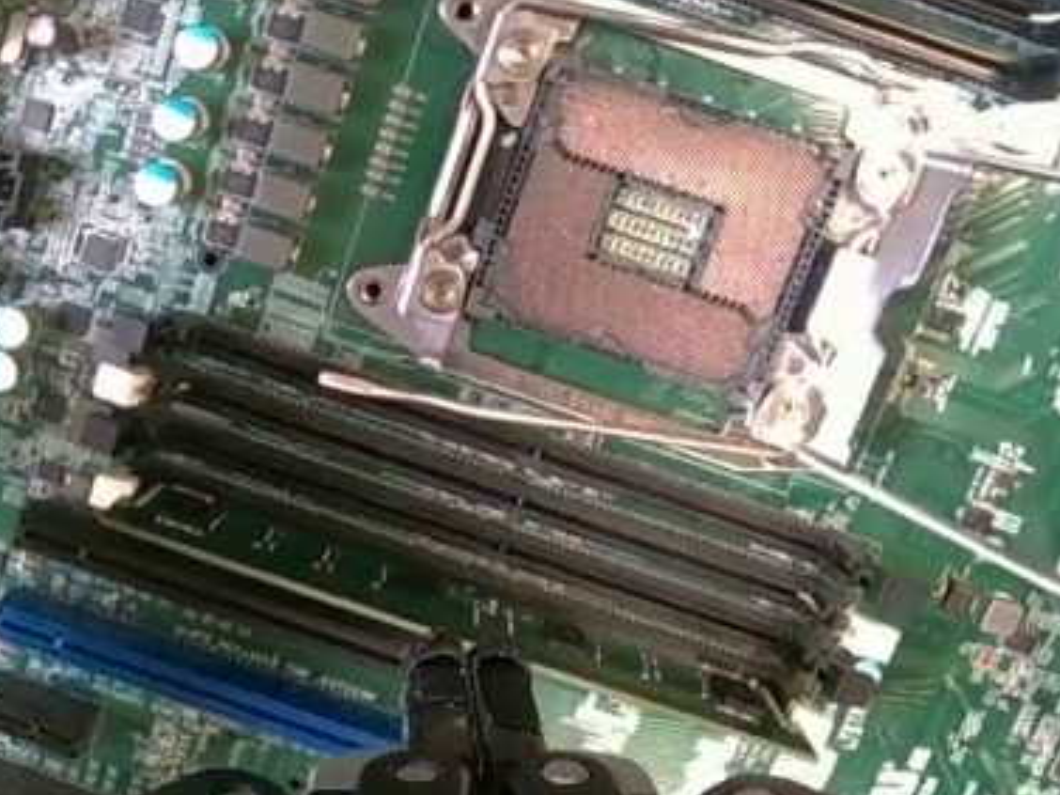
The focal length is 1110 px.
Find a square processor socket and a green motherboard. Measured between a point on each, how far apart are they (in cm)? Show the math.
Square processor socket: pixel (658, 226), depth ≈ 21.0 cm
Green motherboard: pixel (1036, 367), depth ≈ 21.0 cm
Offset in the image plane ≈ 7.7 cm
Depth offset = 21.0 − 21.0 = 0.0 cm
Total distance = √(offset in the image plane² + depth offset²) = √(7.7² + 0.0²) = 7.7 cm
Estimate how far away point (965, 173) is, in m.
0.189
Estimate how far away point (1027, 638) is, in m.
0.219
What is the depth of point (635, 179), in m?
0.208
